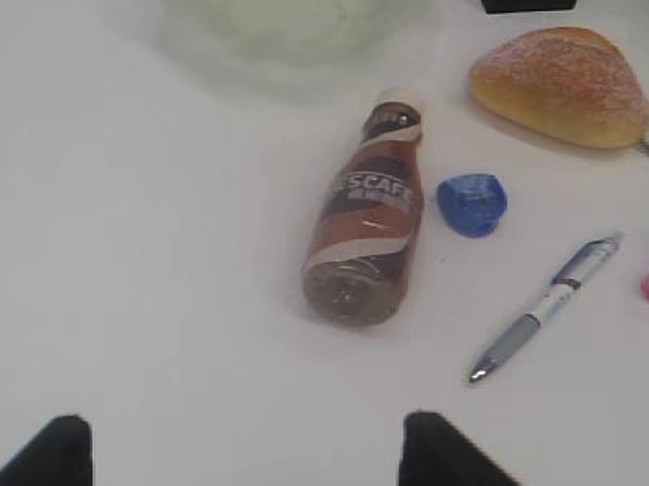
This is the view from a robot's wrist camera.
- If this photo were flipped top-to-bottom, which side of the blue-grey pen located at [598, 250] would the blue pencil sharpener located at [474, 201] be on: right or left?
1) right
2) left
- 2
- If a person looks straight into the lens, is the blue-grey pen located at [598, 250] on their left side relative to the blue pencil sharpener located at [474, 201]?
1) yes
2) no
- 1
- Quick one, camera's view: which side of the bottle located at [356, 270] is farther from the gripper, right or left?
1) left
2) right
- 2
